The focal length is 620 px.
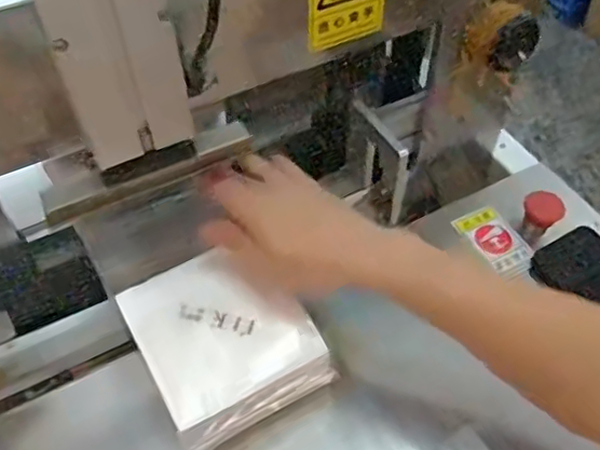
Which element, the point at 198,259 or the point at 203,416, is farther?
the point at 198,259

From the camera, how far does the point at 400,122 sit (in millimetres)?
582

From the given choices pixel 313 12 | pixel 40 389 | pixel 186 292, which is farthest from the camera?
pixel 40 389

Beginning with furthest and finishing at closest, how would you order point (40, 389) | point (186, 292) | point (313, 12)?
point (40, 389), point (186, 292), point (313, 12)

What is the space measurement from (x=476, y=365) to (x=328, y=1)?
352 millimetres

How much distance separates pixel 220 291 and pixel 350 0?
0.23m

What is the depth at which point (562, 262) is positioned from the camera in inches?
22.39

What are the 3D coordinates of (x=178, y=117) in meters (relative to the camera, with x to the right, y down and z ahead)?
(-0.074, -0.066, 0.385)

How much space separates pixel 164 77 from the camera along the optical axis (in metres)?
0.36

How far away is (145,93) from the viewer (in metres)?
0.36

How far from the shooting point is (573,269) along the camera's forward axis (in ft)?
1.85

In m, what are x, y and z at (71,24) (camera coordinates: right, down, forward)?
(-0.111, -0.098, 0.309)

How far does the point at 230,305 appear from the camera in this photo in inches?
17.88

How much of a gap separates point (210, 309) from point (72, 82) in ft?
0.62

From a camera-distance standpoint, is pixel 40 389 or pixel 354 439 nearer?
pixel 354 439

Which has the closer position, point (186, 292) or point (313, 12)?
point (313, 12)

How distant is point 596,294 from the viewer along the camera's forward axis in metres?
0.56

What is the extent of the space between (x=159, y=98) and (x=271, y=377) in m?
0.20

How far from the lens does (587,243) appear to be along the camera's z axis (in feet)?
1.91

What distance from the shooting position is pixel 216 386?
42.6 cm

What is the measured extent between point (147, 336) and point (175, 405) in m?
0.05

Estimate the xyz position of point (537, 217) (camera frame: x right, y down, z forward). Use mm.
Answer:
(238, -7, 607)

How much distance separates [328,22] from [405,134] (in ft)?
0.59
